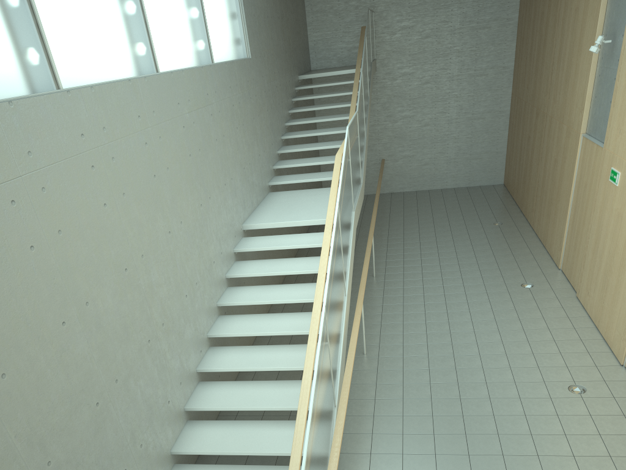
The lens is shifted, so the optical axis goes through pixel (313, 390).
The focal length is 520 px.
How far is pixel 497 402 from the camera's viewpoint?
19.0 feet

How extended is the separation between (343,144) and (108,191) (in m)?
4.07

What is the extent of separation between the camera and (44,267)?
325 centimetres

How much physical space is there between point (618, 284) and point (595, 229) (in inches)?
45.4

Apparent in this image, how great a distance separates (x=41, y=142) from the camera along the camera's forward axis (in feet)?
10.6

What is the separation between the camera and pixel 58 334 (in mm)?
3372

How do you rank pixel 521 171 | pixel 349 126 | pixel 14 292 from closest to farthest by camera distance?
pixel 14 292
pixel 349 126
pixel 521 171

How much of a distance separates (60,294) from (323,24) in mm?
11795

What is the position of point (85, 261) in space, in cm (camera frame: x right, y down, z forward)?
(-161, -91, 366)

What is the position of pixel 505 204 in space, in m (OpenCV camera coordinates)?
(4.41, -4.28, 11.92)

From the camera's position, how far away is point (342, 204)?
564cm

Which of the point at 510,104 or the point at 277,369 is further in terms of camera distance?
the point at 510,104

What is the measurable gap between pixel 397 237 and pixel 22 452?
30.3 feet

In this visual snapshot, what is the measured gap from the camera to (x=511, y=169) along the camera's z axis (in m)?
12.4

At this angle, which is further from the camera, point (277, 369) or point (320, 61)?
point (320, 61)

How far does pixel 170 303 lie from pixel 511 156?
10.6 m

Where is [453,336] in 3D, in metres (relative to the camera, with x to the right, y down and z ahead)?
(1.93, -0.74, 7.12)

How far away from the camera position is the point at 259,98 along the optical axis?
26.5 feet

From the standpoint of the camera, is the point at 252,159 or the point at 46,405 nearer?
the point at 46,405

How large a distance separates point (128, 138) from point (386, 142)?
10.5 m

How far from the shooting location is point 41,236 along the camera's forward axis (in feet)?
10.6

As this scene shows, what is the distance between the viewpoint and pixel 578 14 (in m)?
7.50

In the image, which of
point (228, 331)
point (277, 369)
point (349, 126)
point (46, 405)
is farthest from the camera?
point (349, 126)
